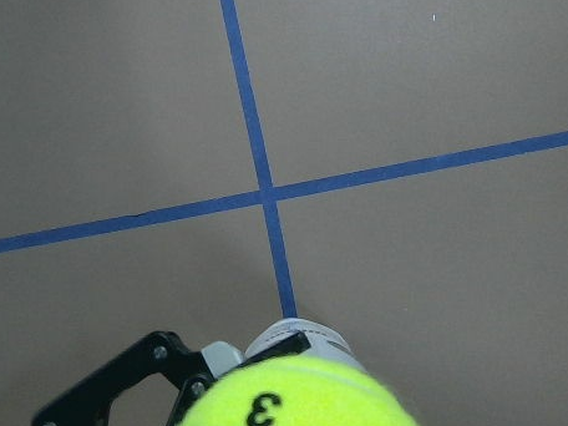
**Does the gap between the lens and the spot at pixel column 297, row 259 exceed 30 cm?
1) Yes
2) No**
1)

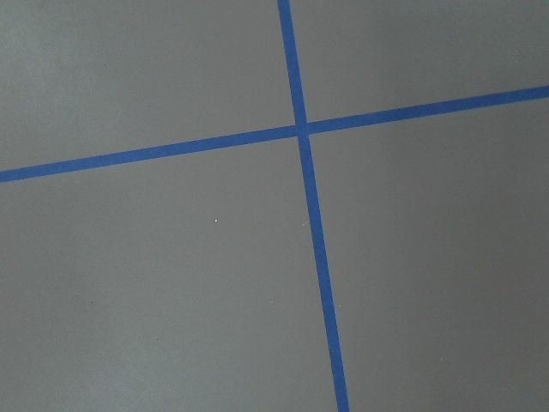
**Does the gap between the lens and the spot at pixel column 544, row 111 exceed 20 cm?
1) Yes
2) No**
1)

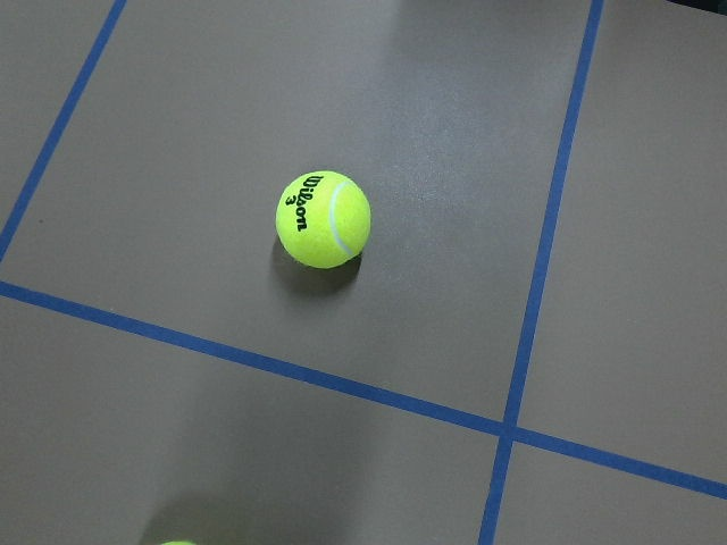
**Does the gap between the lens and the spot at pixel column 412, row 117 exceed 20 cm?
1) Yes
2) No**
1)

